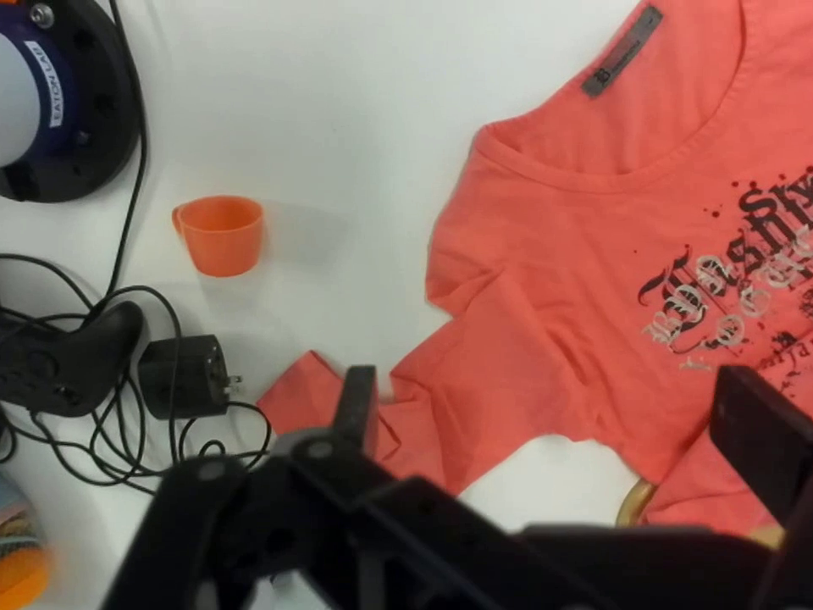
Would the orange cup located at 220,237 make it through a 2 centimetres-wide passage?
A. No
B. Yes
A
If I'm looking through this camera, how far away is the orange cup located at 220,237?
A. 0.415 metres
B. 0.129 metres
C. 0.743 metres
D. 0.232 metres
A
